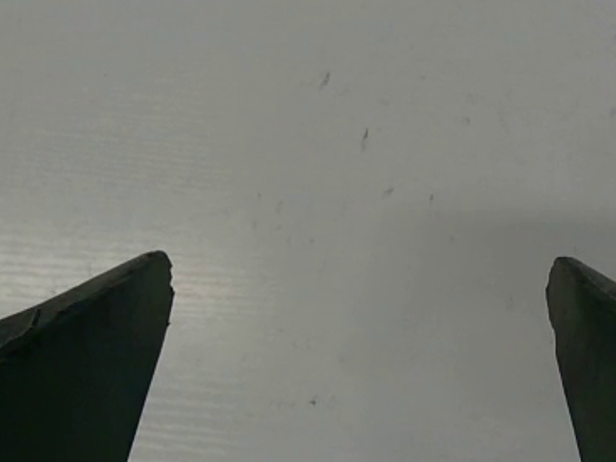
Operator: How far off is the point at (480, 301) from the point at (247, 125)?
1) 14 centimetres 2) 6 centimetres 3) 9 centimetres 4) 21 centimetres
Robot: 1)
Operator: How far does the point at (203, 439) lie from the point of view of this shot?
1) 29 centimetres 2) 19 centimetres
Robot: 1)
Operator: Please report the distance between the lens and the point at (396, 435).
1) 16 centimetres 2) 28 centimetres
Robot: 2)
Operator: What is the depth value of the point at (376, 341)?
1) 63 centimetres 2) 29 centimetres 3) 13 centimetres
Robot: 2)
